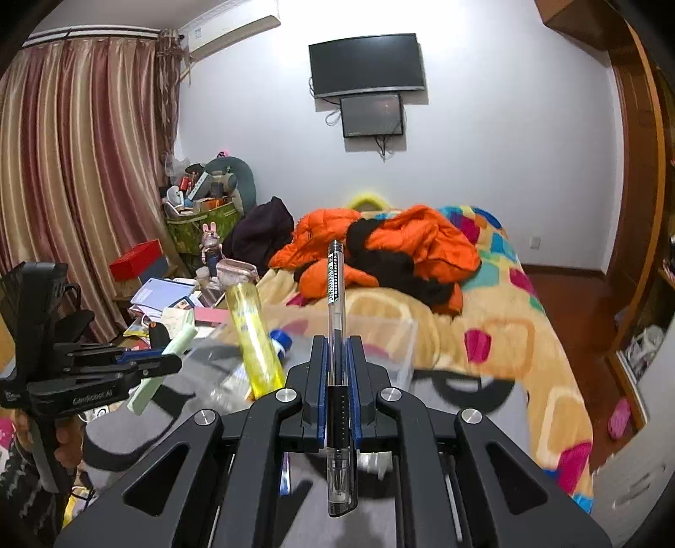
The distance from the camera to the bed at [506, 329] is 519 mm.
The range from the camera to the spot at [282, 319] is 364 mm.
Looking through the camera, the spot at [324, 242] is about 836 mm away.
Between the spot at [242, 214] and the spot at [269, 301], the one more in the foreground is the spot at [269, 301].
